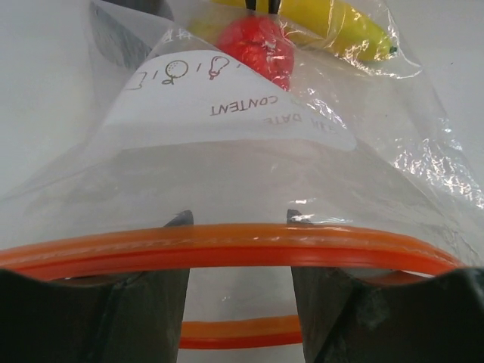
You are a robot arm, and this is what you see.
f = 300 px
If this photo were rotated 90 degrees counterclockwise, would the yellow banana @ (x=342, y=30) be above or below the white label @ (x=193, y=96)?
above
Trading the positions of the red fruit @ (x=252, y=39) and the yellow banana @ (x=342, y=30), which of them, the red fruit @ (x=252, y=39) or the yellow banana @ (x=342, y=30), moves to the right?
the red fruit
In a y-up frame laid over the photo, is the y component of the offset vector from the red fruit @ (x=252, y=39) toward the white label @ (x=193, y=96) positive or negative?
negative
Should the photographer's focus distance for the yellow banana @ (x=342, y=30) be set farther or nearer compared with that for the white label @ (x=193, y=96)?
farther
Pulled directly away from the camera, would the white label @ (x=193, y=96) lead the way ahead of the red fruit @ (x=252, y=39)?
no
